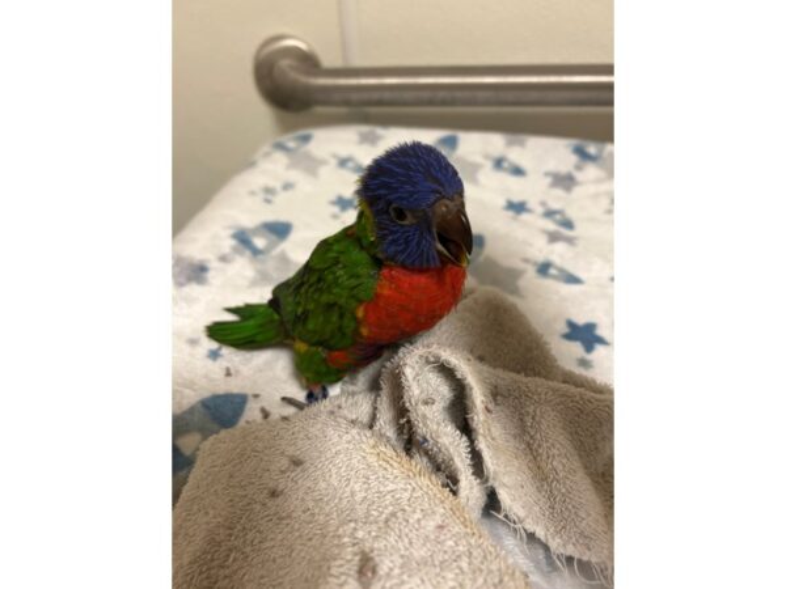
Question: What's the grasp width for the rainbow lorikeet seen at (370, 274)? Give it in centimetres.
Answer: around 7.7 cm

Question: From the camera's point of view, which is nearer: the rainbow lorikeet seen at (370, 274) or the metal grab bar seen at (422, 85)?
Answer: the rainbow lorikeet

